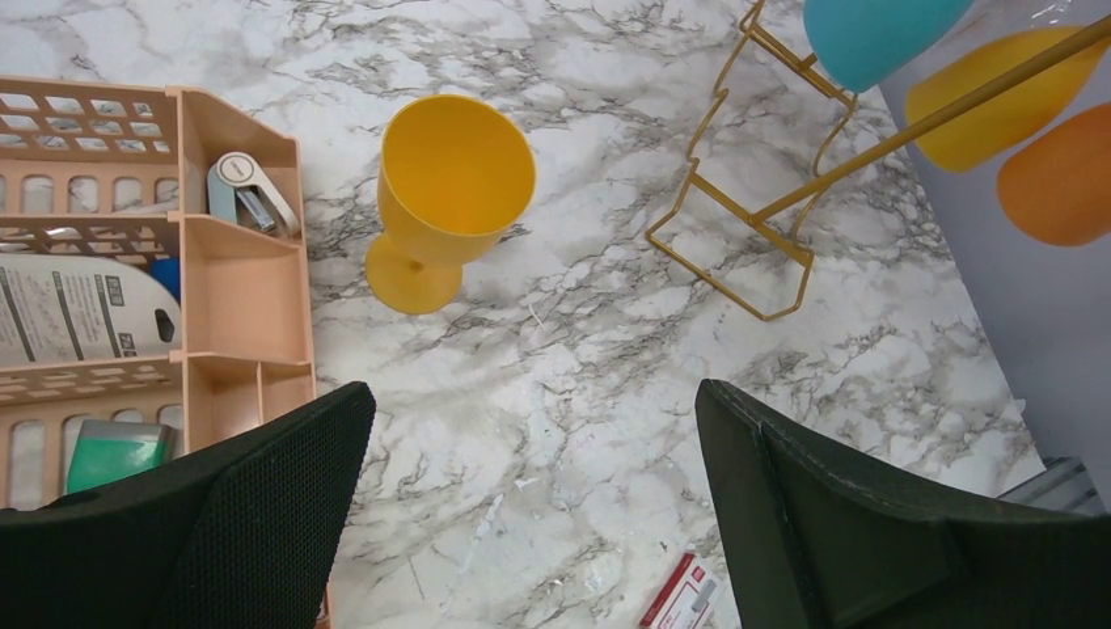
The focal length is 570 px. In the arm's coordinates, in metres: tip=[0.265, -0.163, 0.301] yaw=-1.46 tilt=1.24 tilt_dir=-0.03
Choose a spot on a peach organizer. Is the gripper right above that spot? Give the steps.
Peach organizer: pixel (102, 143)
Where the gripper would land: (398, 474)
Error right in the picture ≈ -0.214 m
Error up in the picture ≈ 0.206 m
Picture right, in the arm's axes = (cos(yaw), sin(yaw)) = (cos(-1.46), sin(-1.46)) = (0.111, -0.994)
Picture up, in the arm's axes = (-sin(yaw), cos(yaw)) = (0.994, 0.111)
Move = error right · picture right + error up · picture up = -0.214 · (0.111, -0.994) + 0.206 · (0.994, 0.111) = (0.181, 0.236) m
Goal = tip + move = (0.265, -0.163) + (0.181, 0.236) = (0.446, 0.073) m
Distance to move = √(0.181² + 0.236²) = 0.297 m
Lined up (within 0.02 m)? 0.297 ≥ 0.02, so no
